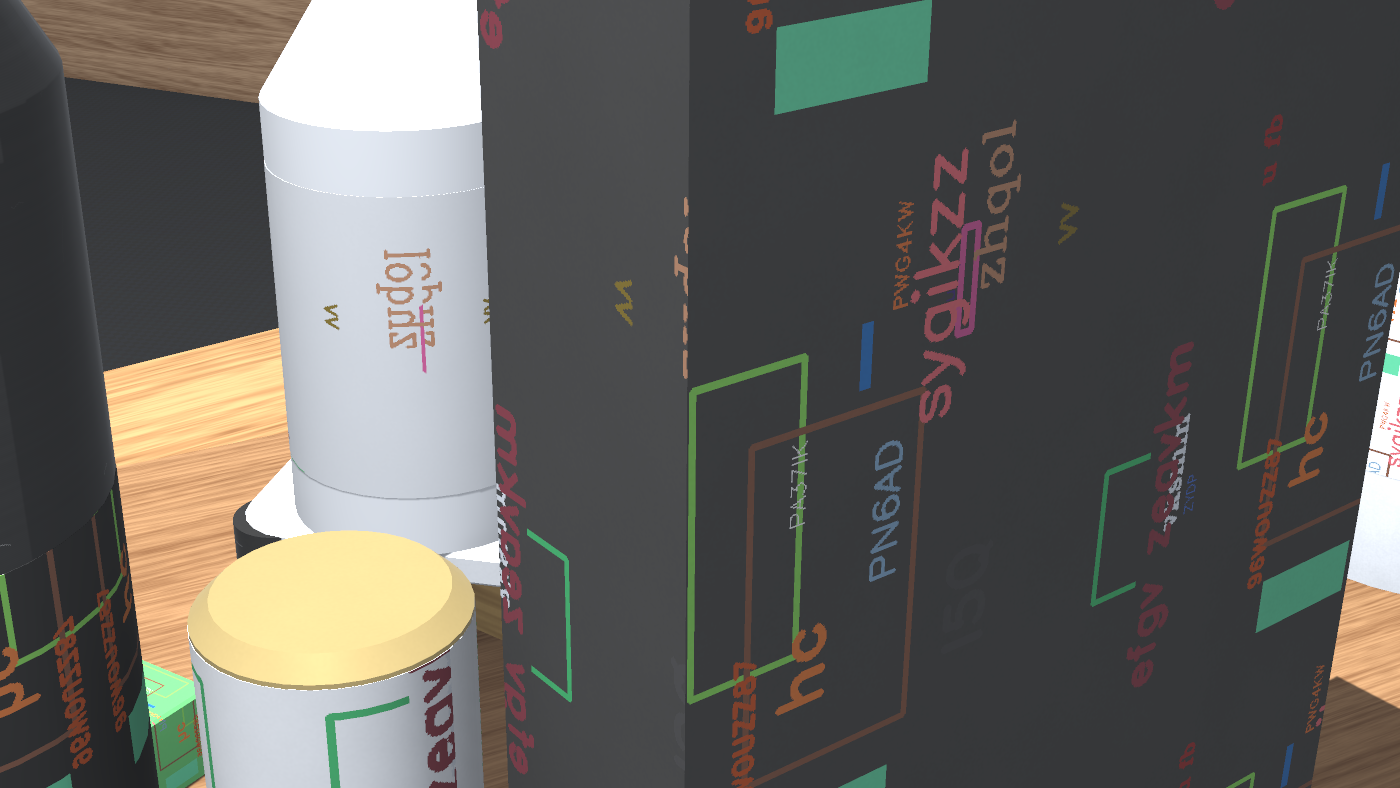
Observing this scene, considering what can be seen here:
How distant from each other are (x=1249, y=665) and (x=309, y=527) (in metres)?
0.217

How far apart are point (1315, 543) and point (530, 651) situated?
0.178 m

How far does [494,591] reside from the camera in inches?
23.06

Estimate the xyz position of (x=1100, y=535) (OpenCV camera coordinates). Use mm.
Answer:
(76, 27, 362)

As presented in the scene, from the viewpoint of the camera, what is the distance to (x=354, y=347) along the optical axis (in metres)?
0.423

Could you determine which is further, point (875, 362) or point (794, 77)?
point (875, 362)

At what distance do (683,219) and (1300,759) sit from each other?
24.7 cm

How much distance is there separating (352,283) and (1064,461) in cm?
16.2

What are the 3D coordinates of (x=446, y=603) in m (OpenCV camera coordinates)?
(-0.047, 0.039, 0.353)

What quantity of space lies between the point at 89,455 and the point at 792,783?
13.6cm

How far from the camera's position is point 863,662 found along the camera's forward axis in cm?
33.0

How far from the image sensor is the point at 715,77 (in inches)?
10.47

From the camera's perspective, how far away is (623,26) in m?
0.273

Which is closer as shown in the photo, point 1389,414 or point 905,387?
point 905,387

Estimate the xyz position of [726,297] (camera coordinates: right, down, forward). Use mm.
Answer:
(4, -14, 281)

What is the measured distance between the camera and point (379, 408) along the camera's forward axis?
42.8 centimetres

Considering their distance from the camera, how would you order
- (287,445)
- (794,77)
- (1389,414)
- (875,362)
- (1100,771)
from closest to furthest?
(794,77) → (875,362) → (1100,771) → (1389,414) → (287,445)

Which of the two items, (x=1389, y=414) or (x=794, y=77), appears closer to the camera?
(x=794, y=77)

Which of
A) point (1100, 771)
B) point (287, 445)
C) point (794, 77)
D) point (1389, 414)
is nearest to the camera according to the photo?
point (794, 77)

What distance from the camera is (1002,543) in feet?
1.127

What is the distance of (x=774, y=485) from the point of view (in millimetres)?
301

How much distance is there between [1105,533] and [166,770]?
276 mm

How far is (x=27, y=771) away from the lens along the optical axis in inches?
13.29
